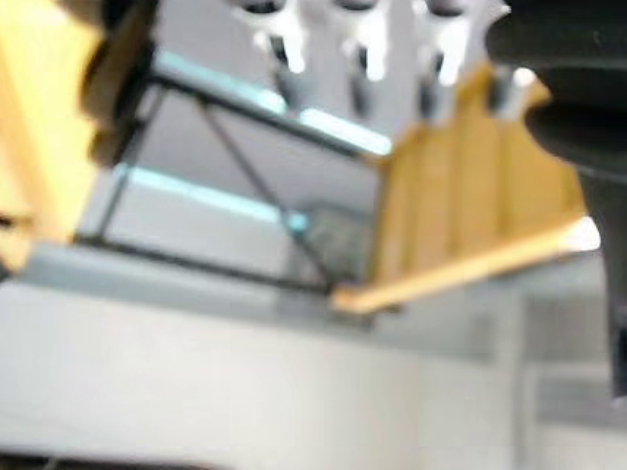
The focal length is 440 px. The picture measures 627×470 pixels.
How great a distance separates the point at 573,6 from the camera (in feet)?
0.241

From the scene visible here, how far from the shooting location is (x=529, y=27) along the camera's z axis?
0.275 feet

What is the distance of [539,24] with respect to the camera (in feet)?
0.265

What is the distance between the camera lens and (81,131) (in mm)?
630

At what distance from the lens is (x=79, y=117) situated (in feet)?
1.975
